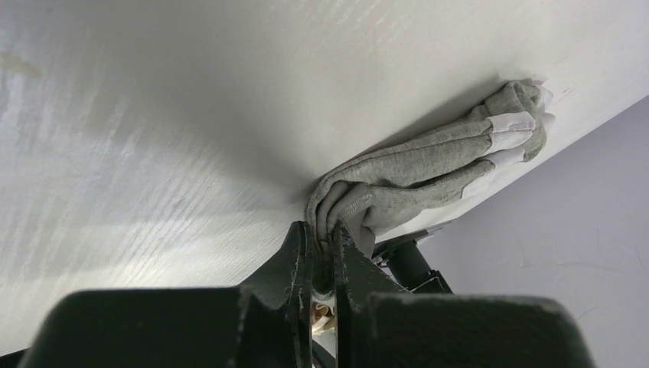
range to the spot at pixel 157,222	11 cm
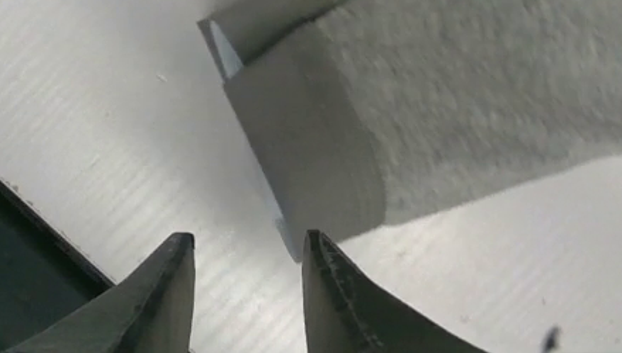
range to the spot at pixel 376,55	18 cm
